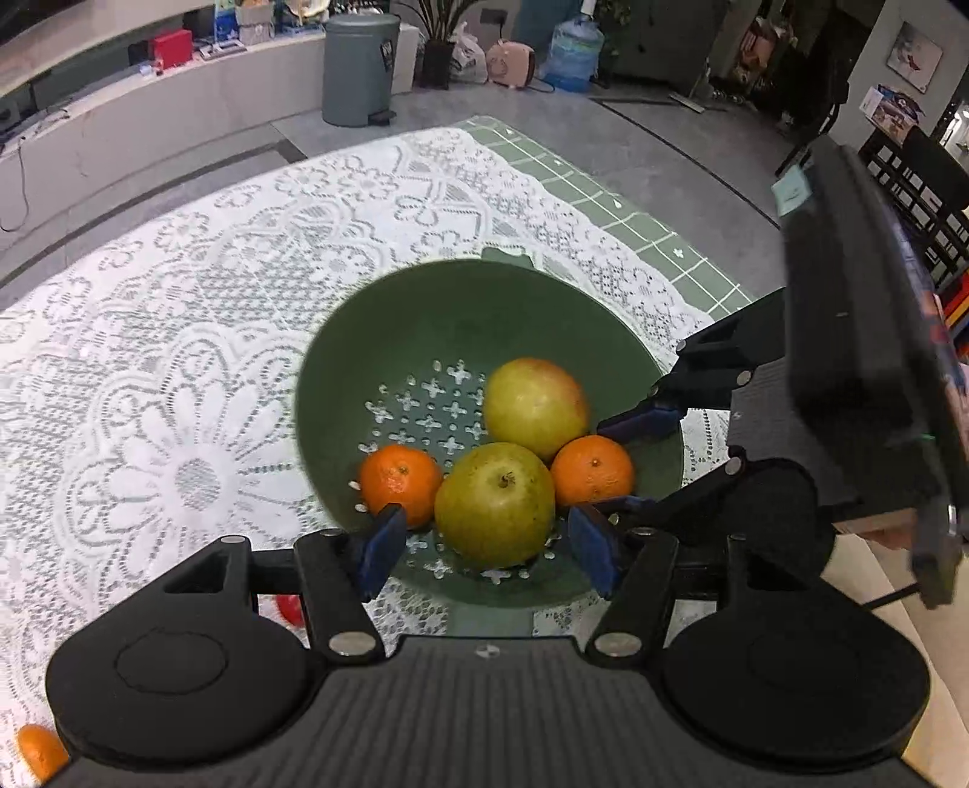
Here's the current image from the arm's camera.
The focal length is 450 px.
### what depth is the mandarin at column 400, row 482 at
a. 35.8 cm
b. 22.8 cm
b. 22.8 cm

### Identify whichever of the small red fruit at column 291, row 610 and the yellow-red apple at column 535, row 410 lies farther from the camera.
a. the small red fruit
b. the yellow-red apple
b. the yellow-red apple

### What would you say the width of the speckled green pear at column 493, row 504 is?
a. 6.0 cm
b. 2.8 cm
a. 6.0 cm

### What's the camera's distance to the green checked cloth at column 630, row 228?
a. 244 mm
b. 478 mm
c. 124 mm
b. 478 mm

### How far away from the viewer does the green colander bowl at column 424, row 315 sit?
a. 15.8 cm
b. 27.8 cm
b. 27.8 cm

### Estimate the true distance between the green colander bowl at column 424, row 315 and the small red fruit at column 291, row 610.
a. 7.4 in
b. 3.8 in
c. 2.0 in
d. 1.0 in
a. 7.4 in

